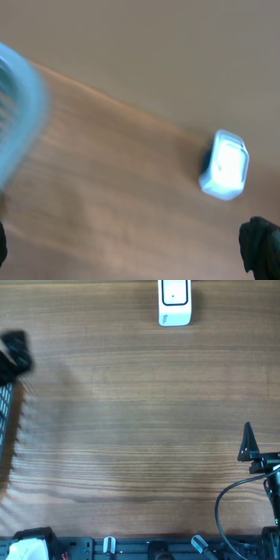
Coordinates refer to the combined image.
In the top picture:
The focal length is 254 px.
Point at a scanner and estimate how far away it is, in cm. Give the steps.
Location: (225, 165)
Edge pixels: (219, 198), (230, 132)
Apparent size = sqrt((230 - 219)**2 + (198 - 132)**2) = 67 px
Actual size ~ 16.4 cm
Distance = focal length * actual size / apparent size = 254 * 16.4 / 67 = 62.2 cm
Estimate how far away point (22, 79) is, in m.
0.23
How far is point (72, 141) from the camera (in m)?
0.55
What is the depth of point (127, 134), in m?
0.61
